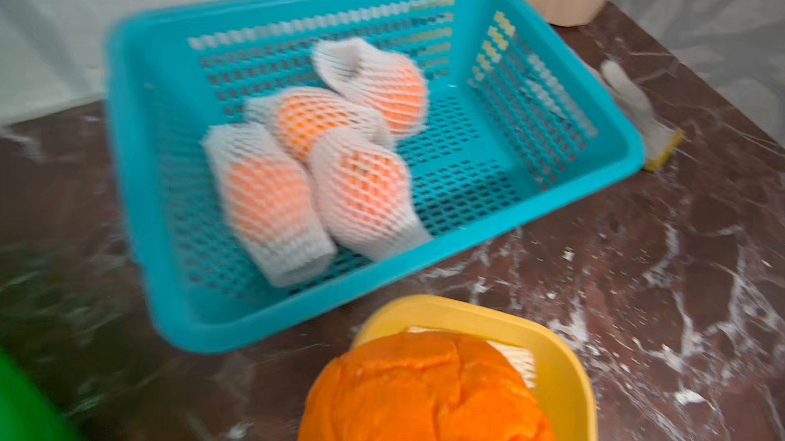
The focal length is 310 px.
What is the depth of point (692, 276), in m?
0.337
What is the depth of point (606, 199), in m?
0.364
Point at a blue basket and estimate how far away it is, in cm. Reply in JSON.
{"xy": [527, 140], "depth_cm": 33.4}
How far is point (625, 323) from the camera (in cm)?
30.6
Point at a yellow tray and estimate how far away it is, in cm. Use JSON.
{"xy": [564, 393], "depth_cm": 22.0}
